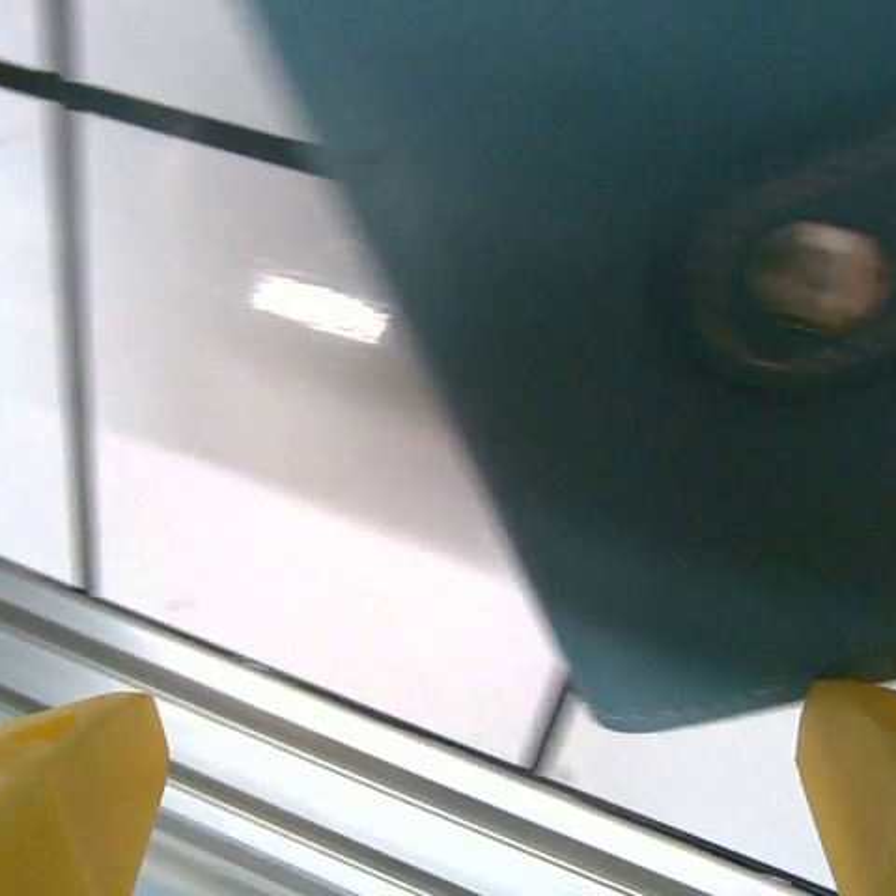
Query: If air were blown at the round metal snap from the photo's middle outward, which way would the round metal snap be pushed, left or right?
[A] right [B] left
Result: A
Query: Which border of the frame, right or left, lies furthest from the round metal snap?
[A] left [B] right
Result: A
